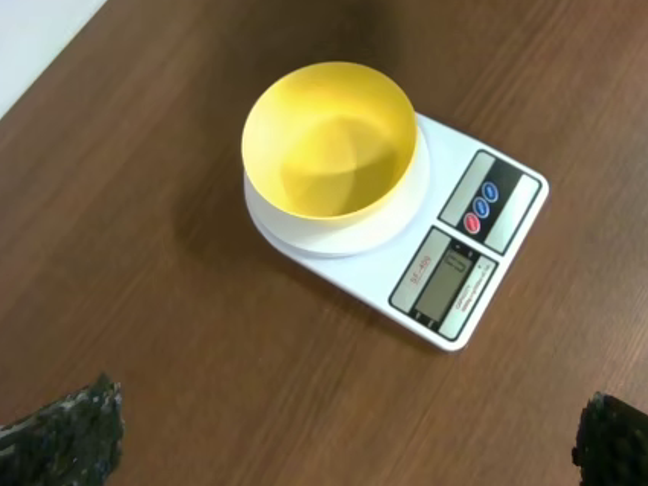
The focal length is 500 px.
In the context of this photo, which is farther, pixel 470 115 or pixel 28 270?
pixel 28 270

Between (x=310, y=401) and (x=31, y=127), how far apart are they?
37.7 centimetres

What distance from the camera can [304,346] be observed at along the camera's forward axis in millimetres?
375

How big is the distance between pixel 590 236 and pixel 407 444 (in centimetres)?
20.5

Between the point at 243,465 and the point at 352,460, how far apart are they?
0.259 feet

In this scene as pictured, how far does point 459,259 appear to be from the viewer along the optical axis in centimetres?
35.5

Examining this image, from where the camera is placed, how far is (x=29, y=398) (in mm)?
403

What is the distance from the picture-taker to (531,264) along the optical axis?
36.3cm

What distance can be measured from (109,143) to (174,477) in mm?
296

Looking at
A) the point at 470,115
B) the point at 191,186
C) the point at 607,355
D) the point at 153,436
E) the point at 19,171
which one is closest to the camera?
the point at 607,355

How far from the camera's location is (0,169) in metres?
0.482

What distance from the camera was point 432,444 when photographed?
13.25 inches

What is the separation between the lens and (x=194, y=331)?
39.6 centimetres

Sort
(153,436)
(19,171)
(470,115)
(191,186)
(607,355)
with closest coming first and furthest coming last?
(607,355) < (153,436) < (470,115) < (191,186) < (19,171)

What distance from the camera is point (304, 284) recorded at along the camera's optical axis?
0.391 meters

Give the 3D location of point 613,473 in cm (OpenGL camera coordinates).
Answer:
(5.2, -4.1, -8.4)

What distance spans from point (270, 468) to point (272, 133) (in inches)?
9.42

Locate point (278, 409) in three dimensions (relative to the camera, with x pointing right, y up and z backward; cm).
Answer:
(-3.3, -12.1, -36.4)

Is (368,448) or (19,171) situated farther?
(19,171)

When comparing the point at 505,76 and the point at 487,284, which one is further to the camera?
the point at 505,76

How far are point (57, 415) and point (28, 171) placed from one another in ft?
1.533

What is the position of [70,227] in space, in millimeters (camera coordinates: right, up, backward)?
(-221, 13, -447)

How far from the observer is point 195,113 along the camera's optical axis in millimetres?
463
